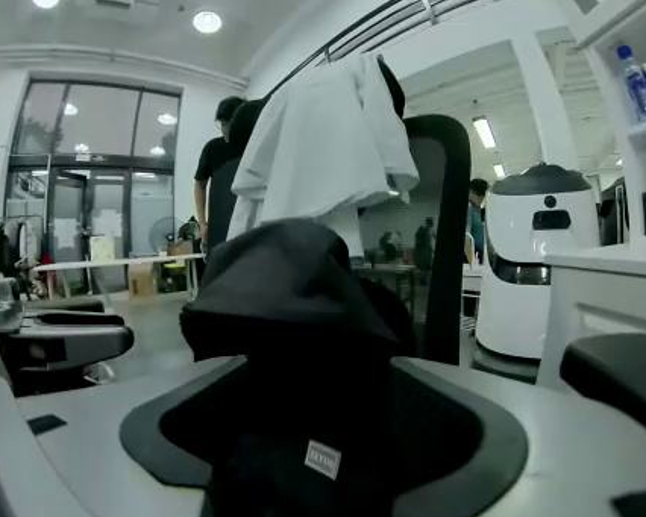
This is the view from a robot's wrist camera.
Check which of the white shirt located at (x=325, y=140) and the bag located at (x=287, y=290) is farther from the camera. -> The white shirt
